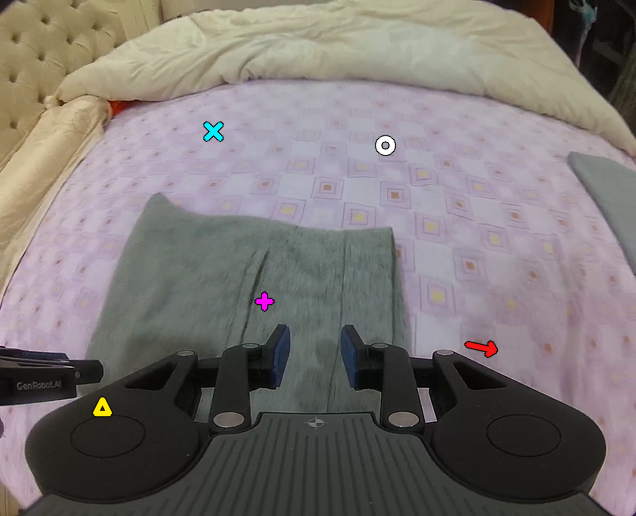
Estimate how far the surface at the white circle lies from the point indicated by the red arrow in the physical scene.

32 centimetres

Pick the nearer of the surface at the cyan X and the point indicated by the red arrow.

the point indicated by the red arrow

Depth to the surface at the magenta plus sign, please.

28 centimetres

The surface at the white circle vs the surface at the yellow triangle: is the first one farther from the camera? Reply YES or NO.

YES

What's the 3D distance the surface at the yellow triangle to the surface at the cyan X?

53 centimetres

